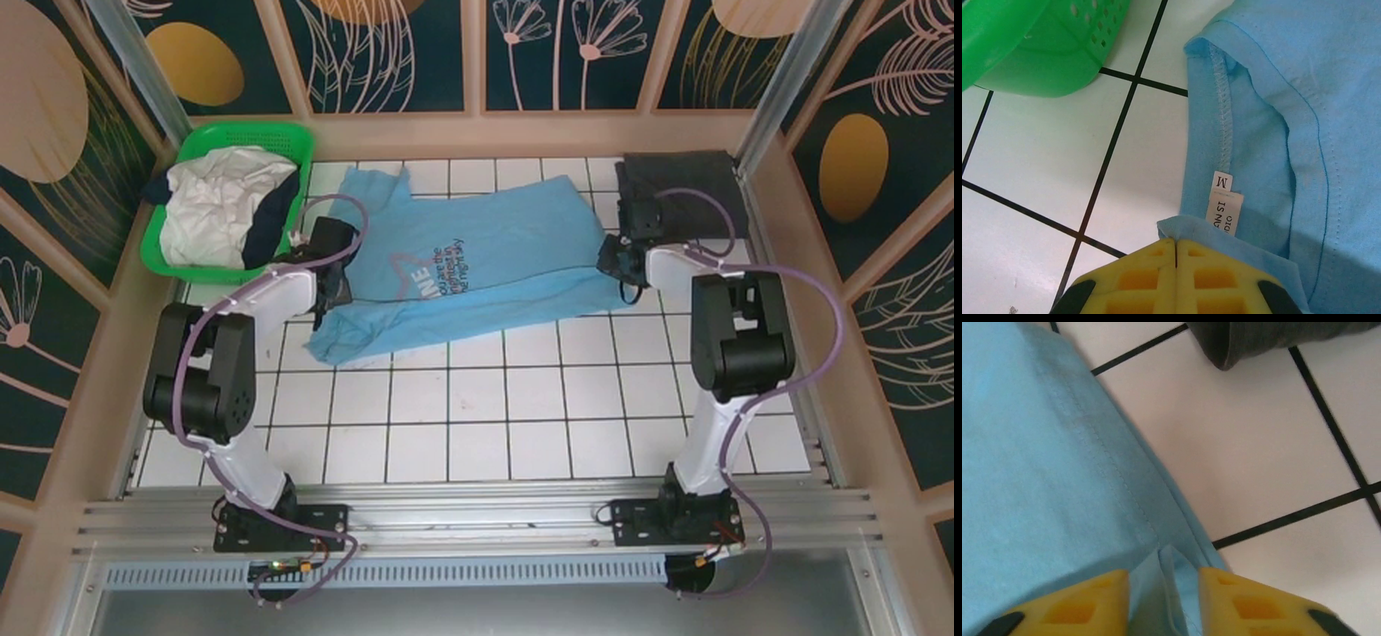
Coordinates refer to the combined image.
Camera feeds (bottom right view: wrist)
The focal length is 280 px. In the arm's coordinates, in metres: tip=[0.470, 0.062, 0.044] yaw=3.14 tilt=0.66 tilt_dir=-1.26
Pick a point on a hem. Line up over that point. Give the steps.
Hem: at (1164, 580)
Spot straight below the gripper: (1167, 579)
Offset right in the picture ≈ -0.001 m
Offset up in the picture ≈ 0.000 m
Picture right, in the arm's axes = (cos(yaw), sin(yaw)) = (cos(3.14), sin(3.14)) = (-1.000, 0.002)
Picture up, in the arm's axes = (-sin(yaw), cos(yaw)) = (-0.002, -1.000)
Move = offset right · picture right + offset up · picture up = -0.001 · (-1.000, 0.002) + 0.000 · (-0.002, -1.000) = (0.001, 0.000) m
Target = tip + move = (0.470, 0.062) + (0.001, 0.000) = (0.471, 0.062) m
Distance to move = √(0.001² + 0.000²) = 0.001 m
Lined up before moving (within 0.02 m)? 0.001 < 0.02, so yes
